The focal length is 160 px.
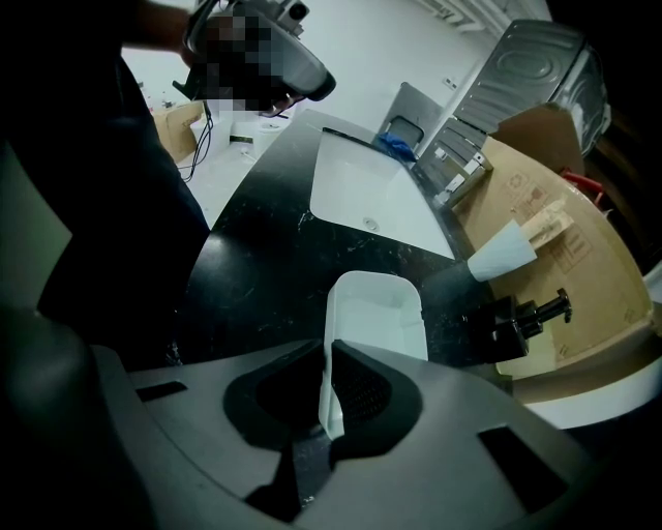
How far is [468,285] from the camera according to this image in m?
0.217

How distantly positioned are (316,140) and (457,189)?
37.4 cm

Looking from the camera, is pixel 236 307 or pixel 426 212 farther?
pixel 426 212

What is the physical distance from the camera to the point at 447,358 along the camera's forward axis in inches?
5.29

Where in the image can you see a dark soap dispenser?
(512, 321)

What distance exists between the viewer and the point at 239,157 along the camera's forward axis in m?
1.593

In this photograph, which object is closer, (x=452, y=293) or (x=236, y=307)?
(x=236, y=307)

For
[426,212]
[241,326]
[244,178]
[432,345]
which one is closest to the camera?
[241,326]

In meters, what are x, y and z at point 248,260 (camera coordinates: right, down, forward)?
(-0.068, -0.003, 0.122)

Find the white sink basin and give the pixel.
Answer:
(367, 190)

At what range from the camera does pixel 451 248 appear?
264 millimetres

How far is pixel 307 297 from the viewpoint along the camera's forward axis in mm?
123

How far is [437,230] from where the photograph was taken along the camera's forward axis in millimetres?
285

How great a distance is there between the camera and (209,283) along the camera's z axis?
0.102 m

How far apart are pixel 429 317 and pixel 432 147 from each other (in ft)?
3.481

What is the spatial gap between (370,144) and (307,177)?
40.0 centimetres

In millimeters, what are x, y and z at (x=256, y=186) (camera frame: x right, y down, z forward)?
(-90, -92, 167)

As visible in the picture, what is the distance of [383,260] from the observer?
0.173 meters

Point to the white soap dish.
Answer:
(373, 321)

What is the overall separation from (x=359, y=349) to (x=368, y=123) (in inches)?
96.07
